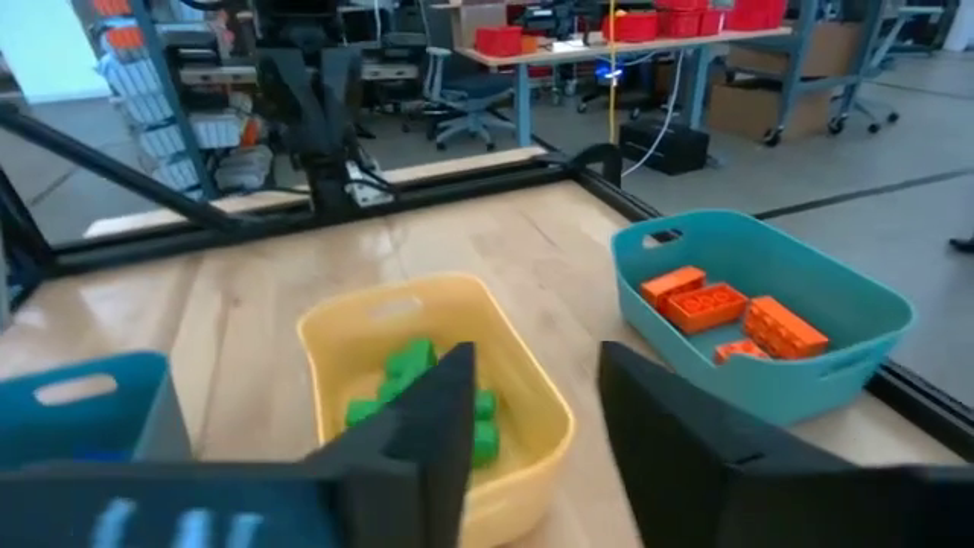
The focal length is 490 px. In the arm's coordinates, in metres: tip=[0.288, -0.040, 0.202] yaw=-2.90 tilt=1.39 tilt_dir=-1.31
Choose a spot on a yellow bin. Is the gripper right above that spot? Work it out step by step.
Yellow bin: at (495, 353)
Going straight down, the gripper lands: below the image
Gap right in the image ≈ -0.022 m
Gap up in the image ≈ 0.210 m
Image right, in the arm's axes = (cos(yaw), sin(yaw)) = (cos(-2.90), sin(-2.90)) = (-0.971, -0.239)
Image up, in the arm's axes = (-sin(yaw), cos(yaw)) = (0.239, -0.971)
Move = gap right × image right + gap up × image up = -0.022 × (-0.971, -0.239) + 0.210 × (0.239, -0.971) = (0.072, -0.199) m
Target = tip + move = (0.288, -0.040) + (0.072, -0.199) = (0.360, -0.239) m
Length of the move = √(0.072² + (-0.199)²) = 0.212 m
Lined up (within 0.02 m)? 0.212 ≥ 0.02, so no
